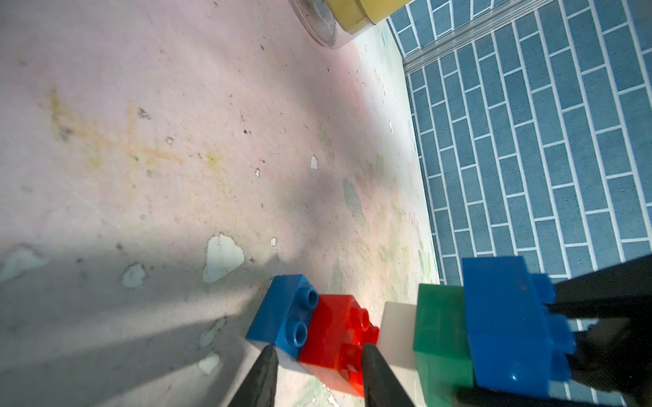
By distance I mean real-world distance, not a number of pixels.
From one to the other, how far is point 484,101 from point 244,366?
75.4 centimetres

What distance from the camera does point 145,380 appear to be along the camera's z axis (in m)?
0.07

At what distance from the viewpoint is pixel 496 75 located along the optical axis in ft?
1.89

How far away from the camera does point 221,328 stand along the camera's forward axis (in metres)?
0.09

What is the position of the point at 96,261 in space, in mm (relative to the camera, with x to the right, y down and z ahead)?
(-63, 11, 64)

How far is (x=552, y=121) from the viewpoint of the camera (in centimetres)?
52.4

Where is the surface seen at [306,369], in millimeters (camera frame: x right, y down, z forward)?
(-5, 62, 100)

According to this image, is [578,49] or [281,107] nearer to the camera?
[281,107]

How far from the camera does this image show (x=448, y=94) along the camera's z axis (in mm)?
631

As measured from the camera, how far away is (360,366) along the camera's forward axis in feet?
0.30

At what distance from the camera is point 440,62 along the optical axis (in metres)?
0.64

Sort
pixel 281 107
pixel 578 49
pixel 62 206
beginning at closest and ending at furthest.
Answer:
1. pixel 62 206
2. pixel 281 107
3. pixel 578 49

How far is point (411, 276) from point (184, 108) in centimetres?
35.3

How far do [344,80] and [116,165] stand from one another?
0.23 metres

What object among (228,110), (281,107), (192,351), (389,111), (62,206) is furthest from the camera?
(389,111)

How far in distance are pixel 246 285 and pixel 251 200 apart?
0.04 metres

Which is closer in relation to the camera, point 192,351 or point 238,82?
point 192,351

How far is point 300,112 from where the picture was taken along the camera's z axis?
0.529 feet

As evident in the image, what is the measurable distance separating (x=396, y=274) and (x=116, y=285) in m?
0.28

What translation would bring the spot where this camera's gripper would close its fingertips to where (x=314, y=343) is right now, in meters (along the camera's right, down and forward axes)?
(-0.002, 0.000, 0.003)

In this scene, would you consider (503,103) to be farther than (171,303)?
Yes

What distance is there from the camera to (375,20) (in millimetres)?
191

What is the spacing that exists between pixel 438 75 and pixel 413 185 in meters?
0.37

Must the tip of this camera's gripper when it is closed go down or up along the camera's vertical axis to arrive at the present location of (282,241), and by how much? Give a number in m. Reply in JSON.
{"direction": "up", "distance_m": 0.038}

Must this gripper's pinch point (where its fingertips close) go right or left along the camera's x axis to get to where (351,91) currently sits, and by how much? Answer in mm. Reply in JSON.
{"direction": "right", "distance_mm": 36}

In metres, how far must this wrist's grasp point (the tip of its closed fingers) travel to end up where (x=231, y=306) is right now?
0.04

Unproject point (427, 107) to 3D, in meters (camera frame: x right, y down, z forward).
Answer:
(0.312, -0.299, 0.659)
